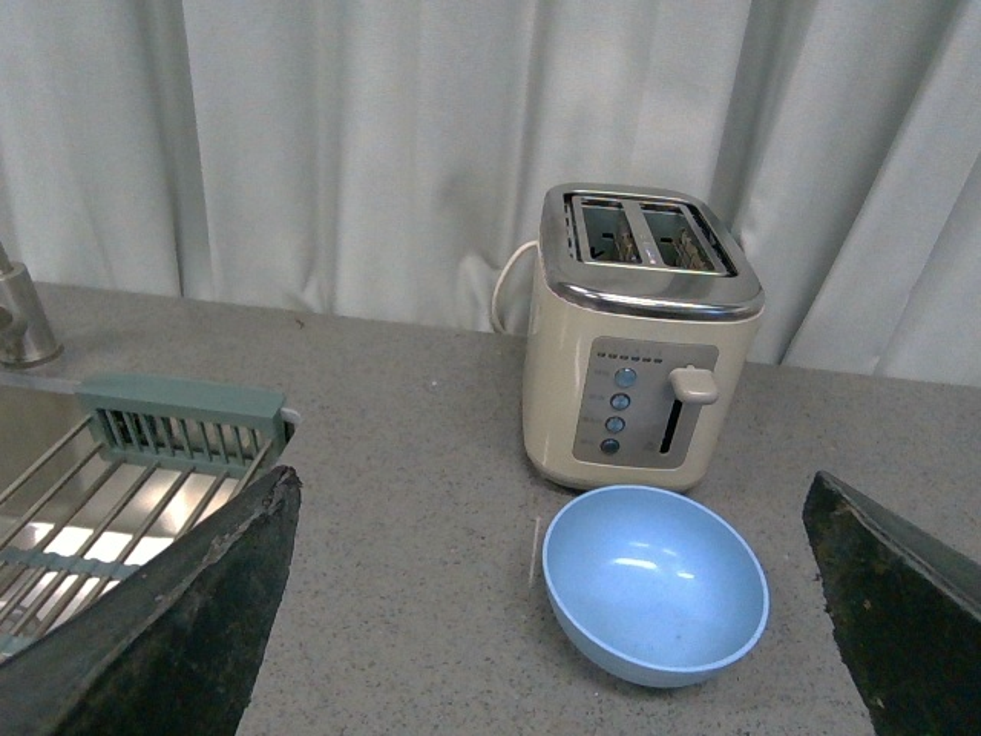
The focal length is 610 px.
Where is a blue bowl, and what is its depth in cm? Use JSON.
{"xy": [655, 580], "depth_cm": 42.1}
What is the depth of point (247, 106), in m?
0.587
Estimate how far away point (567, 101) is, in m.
0.556
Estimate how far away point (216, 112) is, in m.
0.590
